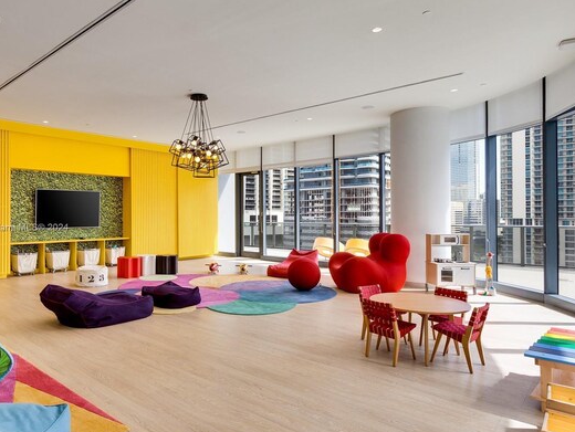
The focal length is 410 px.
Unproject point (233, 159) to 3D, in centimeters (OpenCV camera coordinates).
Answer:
(-184, -191, 1391)

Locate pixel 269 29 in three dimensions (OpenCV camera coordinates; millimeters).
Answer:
(-213, -2140, 4736)

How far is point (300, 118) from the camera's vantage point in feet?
29.7

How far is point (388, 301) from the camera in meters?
4.46

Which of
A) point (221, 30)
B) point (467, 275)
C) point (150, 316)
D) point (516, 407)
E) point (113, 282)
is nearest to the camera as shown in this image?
point (516, 407)

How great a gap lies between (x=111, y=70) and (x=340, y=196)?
662 centimetres

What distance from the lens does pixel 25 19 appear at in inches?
174

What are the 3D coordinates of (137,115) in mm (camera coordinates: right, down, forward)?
(-3162, -2114, 8594)

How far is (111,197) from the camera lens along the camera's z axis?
11.4 meters

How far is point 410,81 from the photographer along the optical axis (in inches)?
260

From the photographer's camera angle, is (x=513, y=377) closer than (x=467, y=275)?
Yes

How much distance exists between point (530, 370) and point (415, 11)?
3.80m

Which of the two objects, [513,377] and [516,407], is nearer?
[516,407]

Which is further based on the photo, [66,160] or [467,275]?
[66,160]

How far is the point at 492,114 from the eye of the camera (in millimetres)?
7820

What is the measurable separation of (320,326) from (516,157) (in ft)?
16.5

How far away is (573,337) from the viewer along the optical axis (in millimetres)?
3502

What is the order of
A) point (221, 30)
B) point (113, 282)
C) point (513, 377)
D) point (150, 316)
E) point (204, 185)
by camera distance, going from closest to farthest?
point (513, 377), point (221, 30), point (150, 316), point (113, 282), point (204, 185)

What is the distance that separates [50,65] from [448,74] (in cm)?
585

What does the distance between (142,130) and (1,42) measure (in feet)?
16.8

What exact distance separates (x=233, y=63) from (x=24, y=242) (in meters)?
7.01

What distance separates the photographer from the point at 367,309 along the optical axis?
4264 millimetres

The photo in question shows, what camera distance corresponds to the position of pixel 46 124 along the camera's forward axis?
9.35m
